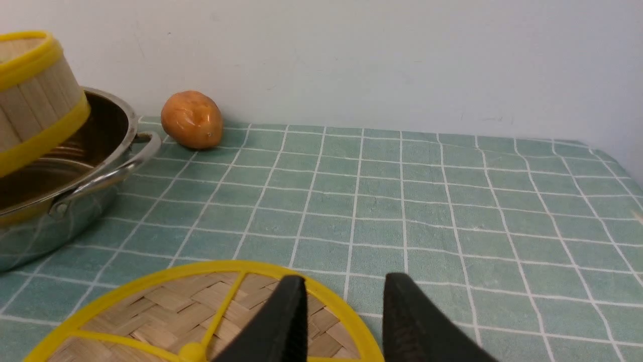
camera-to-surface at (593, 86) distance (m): 0.48
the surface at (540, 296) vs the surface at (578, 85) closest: surface at (540, 296)
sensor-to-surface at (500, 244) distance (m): 0.38
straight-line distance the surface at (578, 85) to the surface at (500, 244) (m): 0.23
